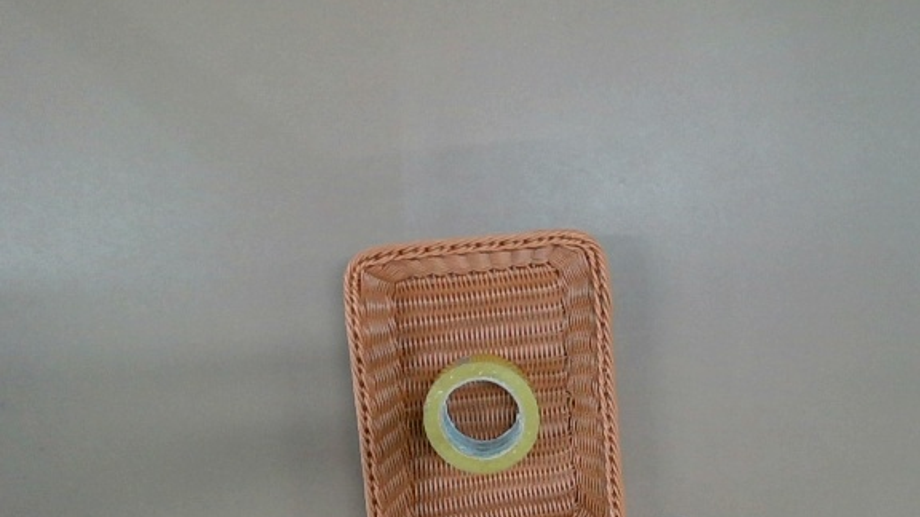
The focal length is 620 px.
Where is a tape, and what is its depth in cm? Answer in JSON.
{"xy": [473, 455], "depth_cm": 60.8}
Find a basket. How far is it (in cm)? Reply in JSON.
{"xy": [523, 297], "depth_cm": 63.1}
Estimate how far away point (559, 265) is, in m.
0.62
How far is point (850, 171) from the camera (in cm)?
62.6
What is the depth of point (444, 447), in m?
0.60
